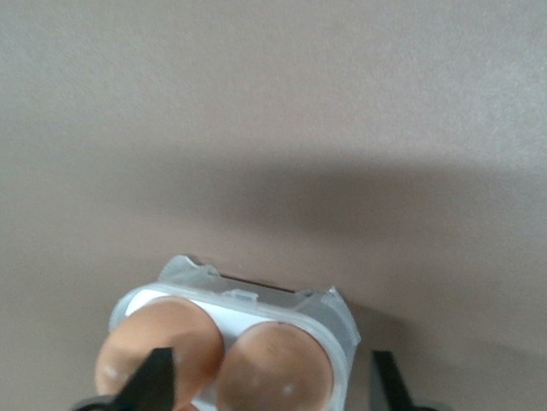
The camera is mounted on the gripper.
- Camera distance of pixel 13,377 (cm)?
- 26.3 centimeters
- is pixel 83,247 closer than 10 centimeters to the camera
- No
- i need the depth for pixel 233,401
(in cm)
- 14.8 centimeters
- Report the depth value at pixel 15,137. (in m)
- 0.238 meters
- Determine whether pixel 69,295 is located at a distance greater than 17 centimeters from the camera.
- Yes
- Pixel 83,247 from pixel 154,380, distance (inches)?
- 4.7 inches
